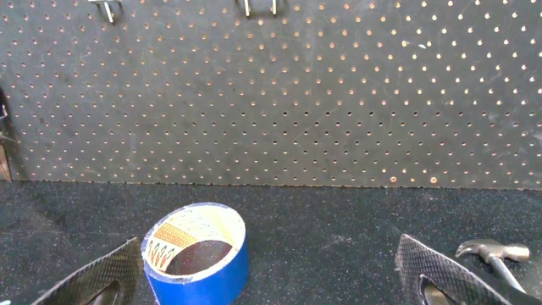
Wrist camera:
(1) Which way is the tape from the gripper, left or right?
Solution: left
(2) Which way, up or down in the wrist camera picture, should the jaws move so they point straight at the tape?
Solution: down
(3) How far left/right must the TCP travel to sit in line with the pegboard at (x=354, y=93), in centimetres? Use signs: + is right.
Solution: 9.4
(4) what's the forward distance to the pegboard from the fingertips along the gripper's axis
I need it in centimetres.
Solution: 24.7
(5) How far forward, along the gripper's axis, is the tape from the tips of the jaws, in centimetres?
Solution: 13.5
